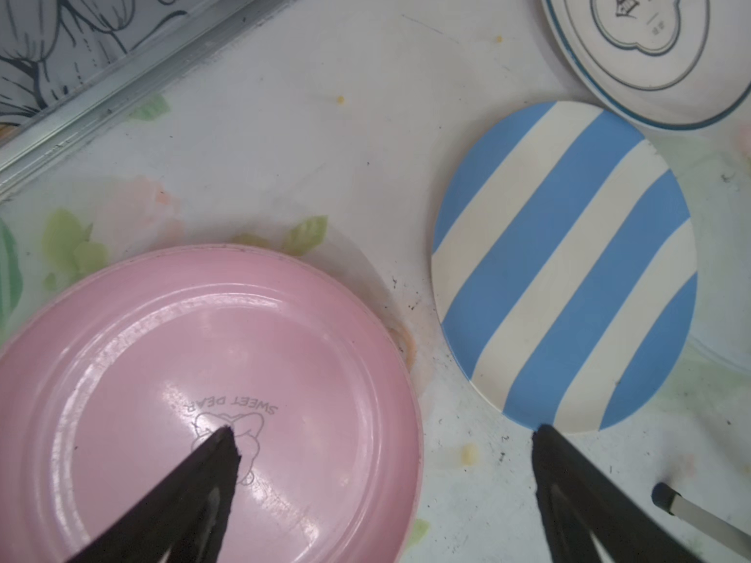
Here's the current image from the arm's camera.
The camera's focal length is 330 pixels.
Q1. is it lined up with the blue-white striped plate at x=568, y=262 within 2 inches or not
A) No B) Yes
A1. A

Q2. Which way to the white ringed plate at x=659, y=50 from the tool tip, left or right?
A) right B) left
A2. A

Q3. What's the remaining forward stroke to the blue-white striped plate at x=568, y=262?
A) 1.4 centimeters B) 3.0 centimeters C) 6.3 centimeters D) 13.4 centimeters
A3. D

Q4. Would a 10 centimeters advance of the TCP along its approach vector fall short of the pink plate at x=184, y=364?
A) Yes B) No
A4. B

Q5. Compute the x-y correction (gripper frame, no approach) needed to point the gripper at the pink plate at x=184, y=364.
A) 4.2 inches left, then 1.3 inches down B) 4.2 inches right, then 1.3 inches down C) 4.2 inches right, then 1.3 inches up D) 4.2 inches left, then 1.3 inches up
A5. A

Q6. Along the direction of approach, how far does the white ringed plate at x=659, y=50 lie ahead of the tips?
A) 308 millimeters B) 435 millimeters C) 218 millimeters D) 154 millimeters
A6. C

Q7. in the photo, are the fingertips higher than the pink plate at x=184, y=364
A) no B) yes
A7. A

